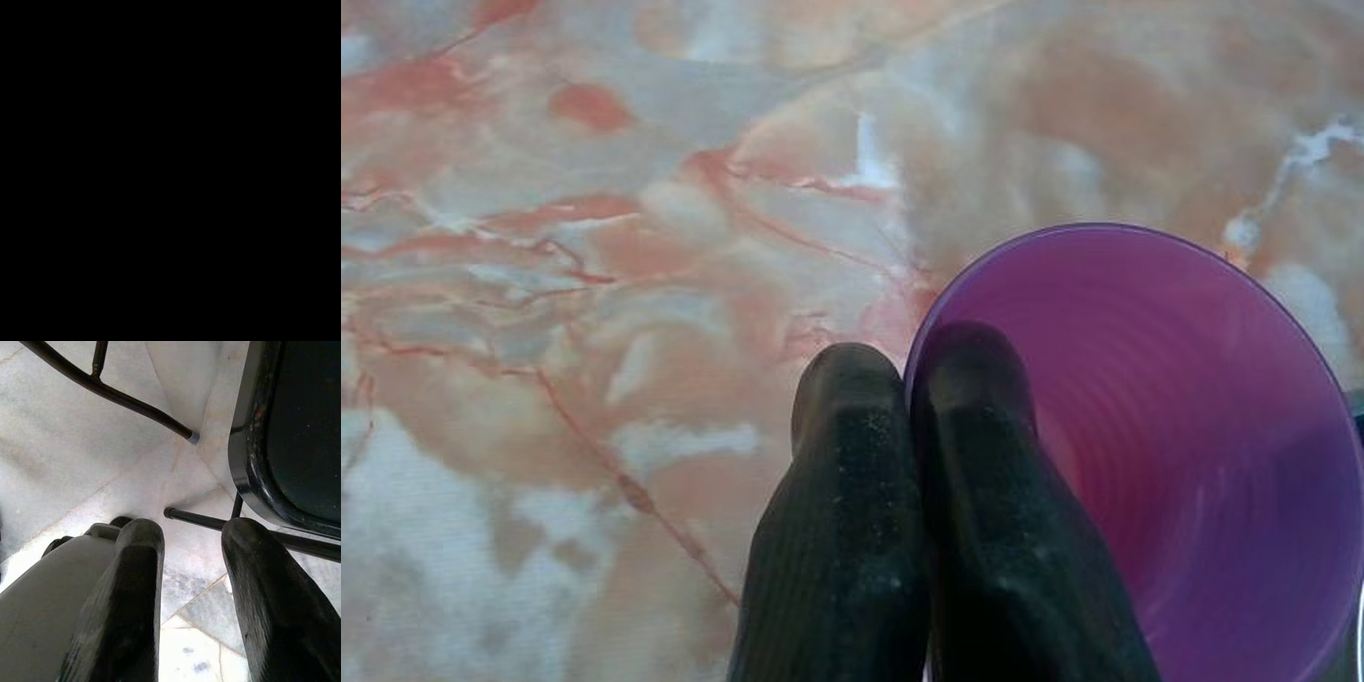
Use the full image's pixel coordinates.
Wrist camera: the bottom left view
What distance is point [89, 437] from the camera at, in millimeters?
Approximately 594 millimeters
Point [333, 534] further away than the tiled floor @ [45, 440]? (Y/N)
N
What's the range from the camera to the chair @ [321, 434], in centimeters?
Approximately 20.7 centimeters
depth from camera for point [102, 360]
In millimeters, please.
Approximately 461 millimeters
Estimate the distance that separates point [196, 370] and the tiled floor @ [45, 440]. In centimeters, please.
Approximately 34.6 centimeters
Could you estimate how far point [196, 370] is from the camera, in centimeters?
Approximately 59.6 centimeters
